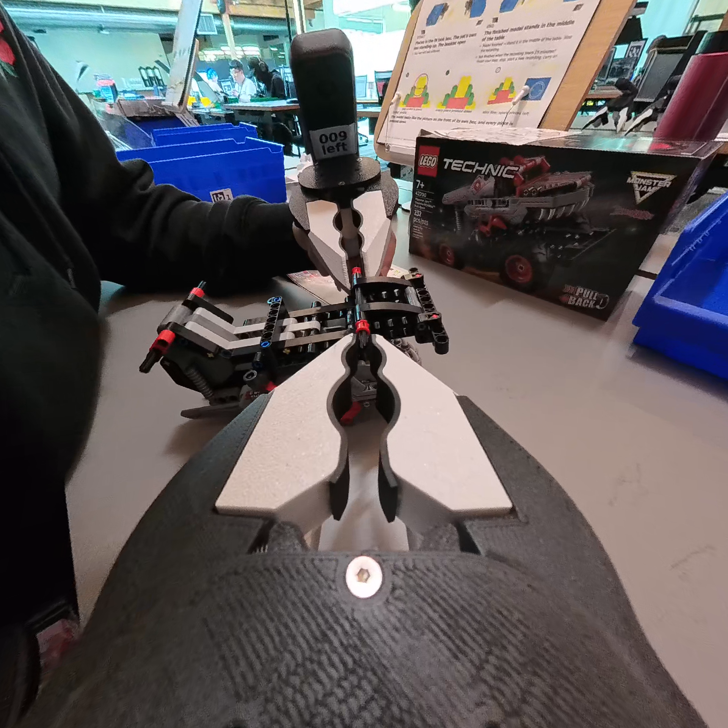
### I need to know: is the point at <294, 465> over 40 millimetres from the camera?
yes

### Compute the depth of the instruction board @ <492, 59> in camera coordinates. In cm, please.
41.2 centimetres

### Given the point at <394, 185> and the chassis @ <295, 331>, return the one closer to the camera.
the chassis @ <295, 331>

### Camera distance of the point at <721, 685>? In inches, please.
4.9 inches

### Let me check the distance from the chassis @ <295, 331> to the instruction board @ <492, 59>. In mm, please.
500 millimetres

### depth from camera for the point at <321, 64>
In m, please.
0.212 metres

